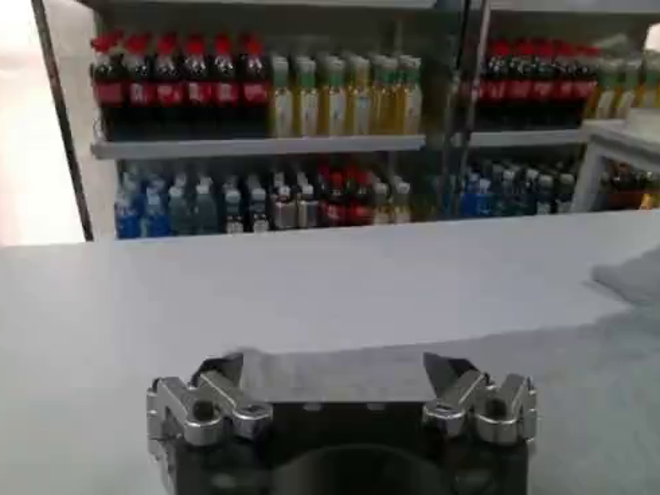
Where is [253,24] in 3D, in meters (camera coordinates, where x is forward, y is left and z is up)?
(1.353, 0.237, 0.682)

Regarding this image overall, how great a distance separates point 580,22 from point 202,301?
1.782 m

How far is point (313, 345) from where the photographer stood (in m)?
0.321

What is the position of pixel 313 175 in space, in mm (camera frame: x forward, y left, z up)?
(1366, 52, 220)

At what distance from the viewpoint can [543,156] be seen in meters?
1.571

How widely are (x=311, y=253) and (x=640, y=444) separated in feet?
0.963

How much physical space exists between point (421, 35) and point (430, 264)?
115.3 cm

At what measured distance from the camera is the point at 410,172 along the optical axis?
1.395m

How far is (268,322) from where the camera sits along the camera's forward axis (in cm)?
34.4

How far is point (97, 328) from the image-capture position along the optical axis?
12.85 inches

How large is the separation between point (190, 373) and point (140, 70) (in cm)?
99.0

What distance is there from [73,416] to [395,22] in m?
1.521

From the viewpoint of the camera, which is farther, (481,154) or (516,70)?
(481,154)

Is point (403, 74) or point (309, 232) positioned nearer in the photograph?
point (309, 232)

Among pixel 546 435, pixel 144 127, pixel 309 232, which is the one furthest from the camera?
pixel 144 127

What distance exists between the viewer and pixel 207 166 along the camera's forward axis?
136.4cm

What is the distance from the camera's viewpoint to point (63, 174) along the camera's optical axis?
5.481 feet

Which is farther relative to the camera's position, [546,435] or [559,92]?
[559,92]

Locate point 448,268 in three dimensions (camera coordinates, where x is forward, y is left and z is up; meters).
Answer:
(0.435, -0.114, -0.020)

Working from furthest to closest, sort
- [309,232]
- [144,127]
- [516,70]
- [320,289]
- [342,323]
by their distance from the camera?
[516,70] → [144,127] → [309,232] → [320,289] → [342,323]

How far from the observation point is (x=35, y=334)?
0.318 m

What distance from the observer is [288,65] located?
119.4cm

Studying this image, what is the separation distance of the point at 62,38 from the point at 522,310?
136.8 cm
